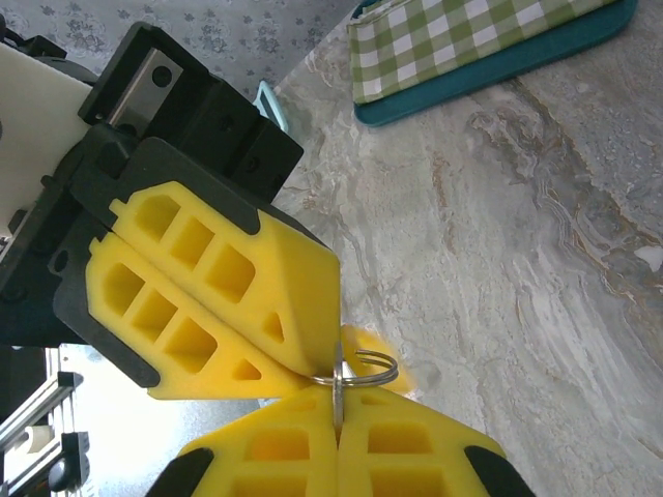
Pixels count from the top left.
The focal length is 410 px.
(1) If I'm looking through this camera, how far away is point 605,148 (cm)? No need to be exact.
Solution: 37 cm
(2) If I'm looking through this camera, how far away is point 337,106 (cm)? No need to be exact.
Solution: 57 cm
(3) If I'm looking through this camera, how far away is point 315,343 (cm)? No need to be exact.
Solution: 9 cm
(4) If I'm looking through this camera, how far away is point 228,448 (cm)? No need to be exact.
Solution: 6 cm
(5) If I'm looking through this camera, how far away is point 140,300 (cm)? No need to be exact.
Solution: 10 cm
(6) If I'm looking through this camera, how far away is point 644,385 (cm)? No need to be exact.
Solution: 31 cm
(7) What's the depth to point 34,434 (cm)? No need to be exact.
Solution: 72 cm
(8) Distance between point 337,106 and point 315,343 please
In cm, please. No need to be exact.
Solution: 53 cm
